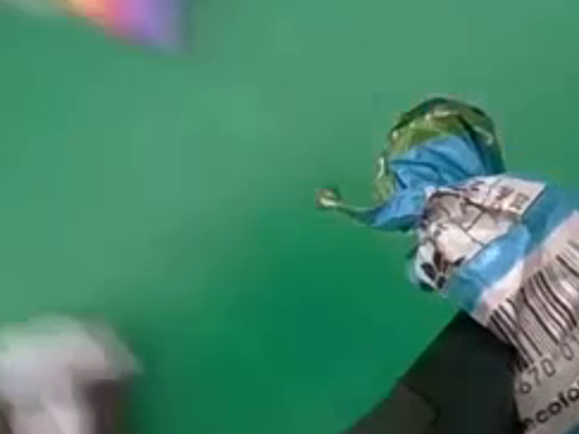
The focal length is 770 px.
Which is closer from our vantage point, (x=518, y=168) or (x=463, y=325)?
(x=463, y=325)

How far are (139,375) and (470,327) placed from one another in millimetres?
126

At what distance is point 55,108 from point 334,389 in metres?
0.095

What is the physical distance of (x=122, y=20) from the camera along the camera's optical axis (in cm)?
19.5

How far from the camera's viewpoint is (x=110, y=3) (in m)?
0.195

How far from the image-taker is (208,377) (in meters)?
0.197

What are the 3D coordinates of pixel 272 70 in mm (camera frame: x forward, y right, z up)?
(197, -3, 37)

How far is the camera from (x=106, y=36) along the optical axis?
19.7cm

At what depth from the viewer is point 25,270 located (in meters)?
0.196

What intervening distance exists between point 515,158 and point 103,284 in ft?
0.351

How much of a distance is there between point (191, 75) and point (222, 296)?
0.180ft

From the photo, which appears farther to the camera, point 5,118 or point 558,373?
point 5,118

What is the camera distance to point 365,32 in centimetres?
19.7

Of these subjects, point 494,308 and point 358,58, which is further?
point 358,58

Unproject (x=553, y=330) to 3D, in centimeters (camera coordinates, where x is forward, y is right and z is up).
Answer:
(7.9, 2.8, -1.2)

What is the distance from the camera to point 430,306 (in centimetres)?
19.8

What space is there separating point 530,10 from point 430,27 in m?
0.028

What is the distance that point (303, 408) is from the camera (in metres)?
0.197

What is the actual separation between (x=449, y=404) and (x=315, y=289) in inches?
5.10

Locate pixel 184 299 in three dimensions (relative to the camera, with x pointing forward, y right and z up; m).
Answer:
(0.197, -0.024, -0.020)

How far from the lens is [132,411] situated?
19.6 centimetres
